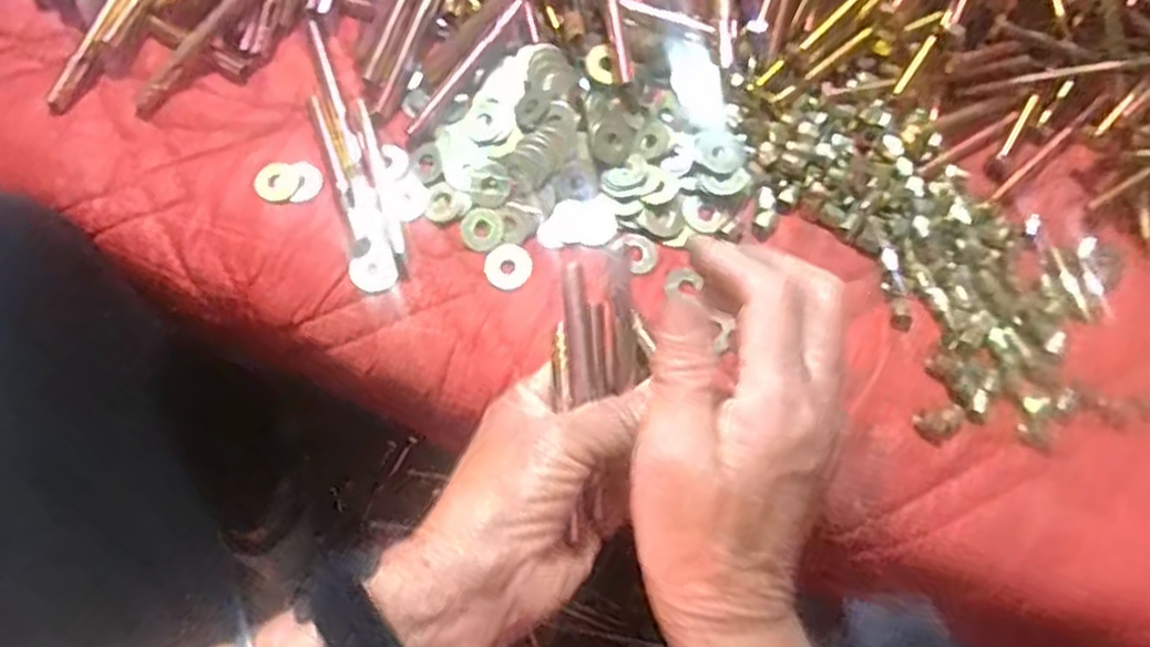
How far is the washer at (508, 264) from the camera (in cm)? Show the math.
Edge pixels: (483, 267), (533, 267)
Real span ~ 2.4 cm
Span in pixels = 533 - 483 = 50 px
Focal length ~ 820 px
Depth = focal length * real span / span in pixels = 820 * 2.4 / 50 = 39.4 cm
